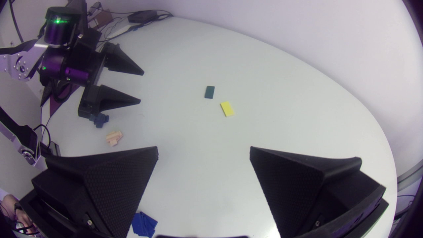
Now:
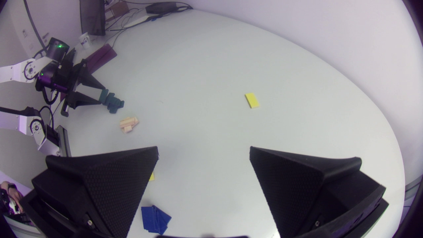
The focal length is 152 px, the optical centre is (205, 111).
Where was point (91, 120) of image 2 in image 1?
[80, 134]
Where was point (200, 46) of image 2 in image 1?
[178, 56]
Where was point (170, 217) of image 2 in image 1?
[156, 222]
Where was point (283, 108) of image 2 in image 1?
[259, 114]
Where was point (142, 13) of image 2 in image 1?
[124, 22]
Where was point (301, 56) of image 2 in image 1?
[280, 58]
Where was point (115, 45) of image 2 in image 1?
hidden
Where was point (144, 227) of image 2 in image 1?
[134, 231]
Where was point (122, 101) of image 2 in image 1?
[107, 116]
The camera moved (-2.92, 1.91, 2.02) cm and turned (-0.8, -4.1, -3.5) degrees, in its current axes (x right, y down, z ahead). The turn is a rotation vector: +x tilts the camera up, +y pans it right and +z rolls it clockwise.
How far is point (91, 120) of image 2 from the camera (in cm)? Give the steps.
In image 1: (80, 134)
Lens distortion: too large to triangulate
Depth ≈ 35.6 cm
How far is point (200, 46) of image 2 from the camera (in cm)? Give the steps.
In image 1: (178, 56)
Lens distortion: too large to triangulate
Depth ≈ 50.8 cm
